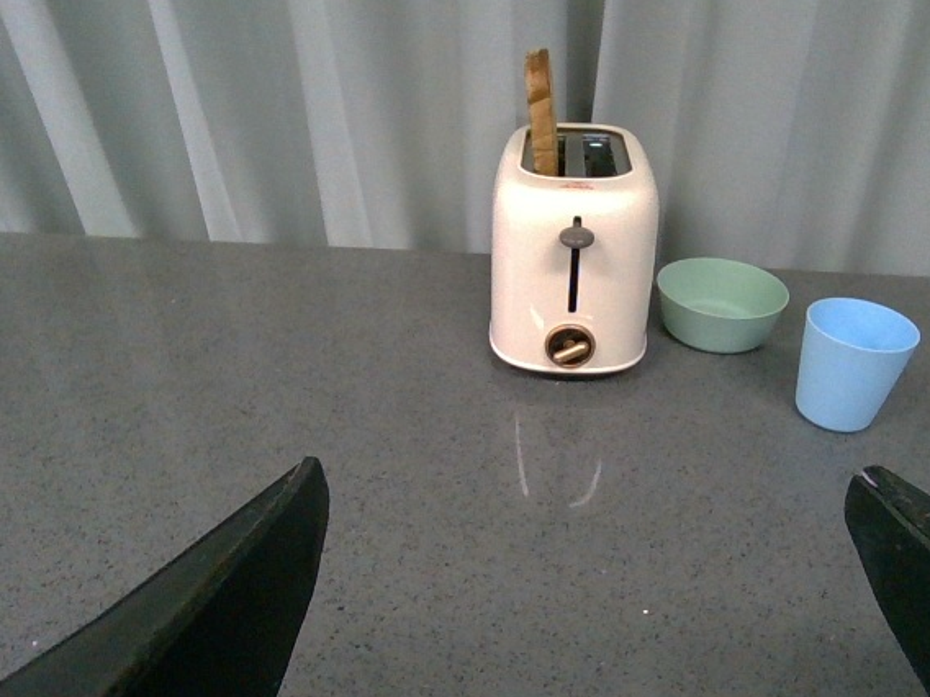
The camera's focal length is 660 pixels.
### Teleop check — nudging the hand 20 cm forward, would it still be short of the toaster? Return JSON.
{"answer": true}

